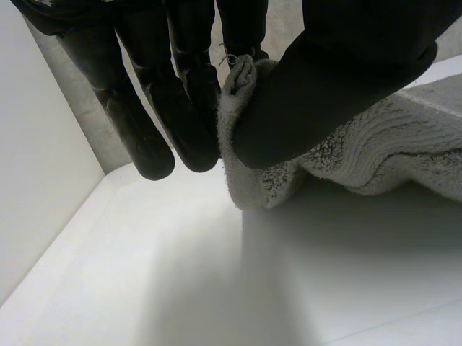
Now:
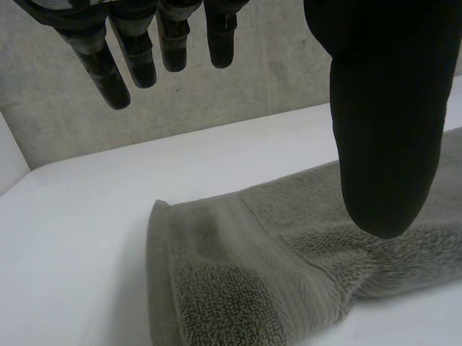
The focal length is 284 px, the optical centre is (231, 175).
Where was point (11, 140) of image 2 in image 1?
[87, 146]
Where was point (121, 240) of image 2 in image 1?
[217, 230]
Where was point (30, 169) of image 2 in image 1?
[105, 173]
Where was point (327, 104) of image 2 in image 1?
hidden
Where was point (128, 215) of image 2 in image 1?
[215, 205]
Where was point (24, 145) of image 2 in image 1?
[98, 150]
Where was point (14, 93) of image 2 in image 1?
[86, 101]
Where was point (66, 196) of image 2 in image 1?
[147, 193]
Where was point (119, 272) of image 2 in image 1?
[227, 260]
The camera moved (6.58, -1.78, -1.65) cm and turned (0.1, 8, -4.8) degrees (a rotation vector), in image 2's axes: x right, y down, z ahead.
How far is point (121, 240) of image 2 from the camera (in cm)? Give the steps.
Match in image 1: (217, 230)
Lens distortion: small
Corrected for the turn = (217, 230) rotated by (-0.1, -8, 4.8) degrees = (172, 228)
Shift in x = 172 − 121 = 51 px
Pixels from centre = 172 − 231 = -59 px
Depth = (focal length × move right − pixels from centre × move ahead) ÷ shift = (284 × 6.58 − (-59) × (-1.65)) ÷ 51 = (1868.72 − 97.35) ÷ 51 = 1771.37 ÷ 51 = 34.7 cm
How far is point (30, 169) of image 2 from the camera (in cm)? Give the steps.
Match in image 1: (105, 173)
Lens distortion: small
Corrected for the turn = (105, 173) rotated by (-0.1, -8, 4.8) degrees = (55, 160)
Shift in x = 55 − 30 = 25 px
Pixels from centre = 55 − 231 = -176 px
Depth = (focal length × move right − pixels from centre × move ahead) ÷ shift = (284 × 6.58 − (-176) × (-1.65)) ÷ 25 = (1868.72 − 290.4) ÷ 25 = 1578.32 ÷ 25 = 63.1 cm
